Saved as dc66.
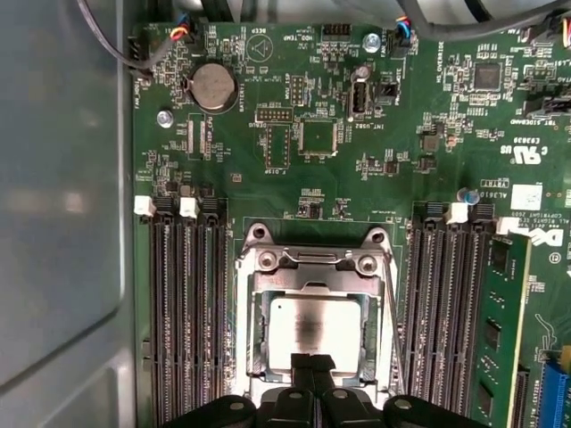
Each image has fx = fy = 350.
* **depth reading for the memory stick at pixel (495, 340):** 6 inches.
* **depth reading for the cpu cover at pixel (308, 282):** 6 inches.
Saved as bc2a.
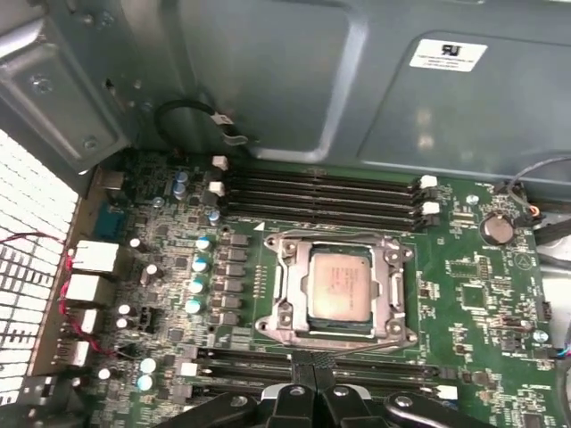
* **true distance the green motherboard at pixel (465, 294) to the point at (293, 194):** 5 inches.
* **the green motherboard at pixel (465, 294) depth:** 9 inches.
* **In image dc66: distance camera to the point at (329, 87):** 6 inches.
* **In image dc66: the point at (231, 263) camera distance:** 7 inches.
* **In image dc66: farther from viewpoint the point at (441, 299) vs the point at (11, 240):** The point at (441, 299).
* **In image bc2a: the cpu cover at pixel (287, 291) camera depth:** 9 inches.
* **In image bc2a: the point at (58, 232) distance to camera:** 8 inches.
